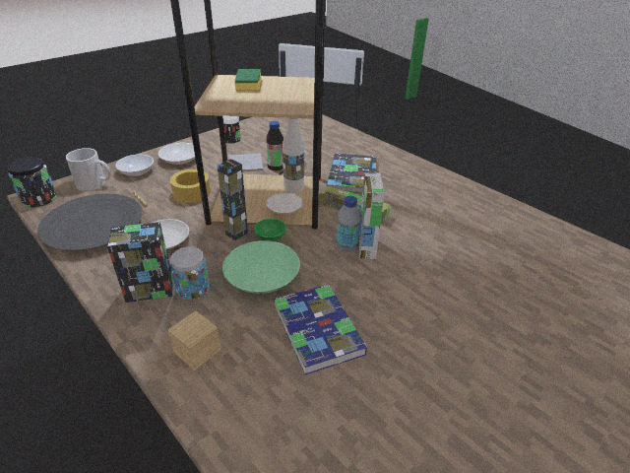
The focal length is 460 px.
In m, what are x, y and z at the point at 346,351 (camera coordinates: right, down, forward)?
(0.057, 0.211, 0.841)

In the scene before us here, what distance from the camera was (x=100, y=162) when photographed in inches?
50.13

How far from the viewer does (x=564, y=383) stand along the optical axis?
0.820 meters

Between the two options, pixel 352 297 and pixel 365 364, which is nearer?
pixel 365 364

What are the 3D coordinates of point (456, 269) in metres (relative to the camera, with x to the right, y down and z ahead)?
(0.329, 0.077, 1.062)

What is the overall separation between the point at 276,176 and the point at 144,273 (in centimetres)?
56.2

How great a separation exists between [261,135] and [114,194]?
1.853 feet

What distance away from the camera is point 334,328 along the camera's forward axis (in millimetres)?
884

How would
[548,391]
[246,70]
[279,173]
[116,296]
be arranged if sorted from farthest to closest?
[279,173]
[246,70]
[116,296]
[548,391]

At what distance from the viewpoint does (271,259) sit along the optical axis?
3.497 ft

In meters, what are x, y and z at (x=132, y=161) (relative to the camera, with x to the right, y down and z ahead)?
(-0.565, -0.233, 1.411)

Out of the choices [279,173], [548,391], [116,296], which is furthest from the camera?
[279,173]

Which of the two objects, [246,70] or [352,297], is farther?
[246,70]

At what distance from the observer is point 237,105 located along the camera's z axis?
103.3 centimetres

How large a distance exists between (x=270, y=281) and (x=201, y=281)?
152mm

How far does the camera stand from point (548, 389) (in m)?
0.810

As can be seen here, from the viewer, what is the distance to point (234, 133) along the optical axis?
150.7 centimetres

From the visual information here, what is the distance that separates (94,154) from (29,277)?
1.147m

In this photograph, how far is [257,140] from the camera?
157.9 centimetres

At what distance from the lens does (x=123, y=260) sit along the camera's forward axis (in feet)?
2.930

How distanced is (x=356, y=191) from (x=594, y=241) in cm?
62.5

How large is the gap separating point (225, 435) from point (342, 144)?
107.5 cm

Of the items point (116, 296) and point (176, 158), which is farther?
point (176, 158)
